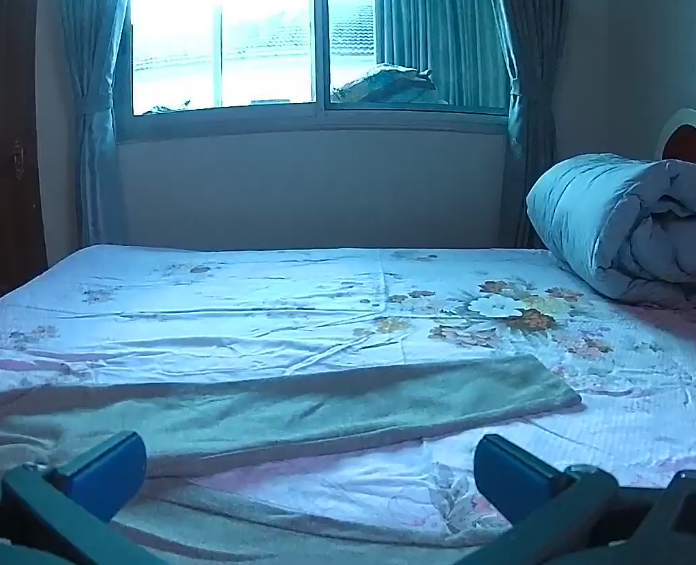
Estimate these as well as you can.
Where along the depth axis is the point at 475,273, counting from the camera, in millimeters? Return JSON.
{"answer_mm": 1290}

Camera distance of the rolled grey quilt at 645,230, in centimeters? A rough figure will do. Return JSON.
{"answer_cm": 97}

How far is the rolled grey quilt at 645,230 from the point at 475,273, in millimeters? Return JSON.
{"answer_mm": 462}

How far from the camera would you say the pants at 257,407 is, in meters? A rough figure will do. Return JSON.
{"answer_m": 0.63}

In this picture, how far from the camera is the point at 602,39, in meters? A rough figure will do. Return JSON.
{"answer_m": 1.75}

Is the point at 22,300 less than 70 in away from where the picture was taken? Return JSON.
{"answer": true}

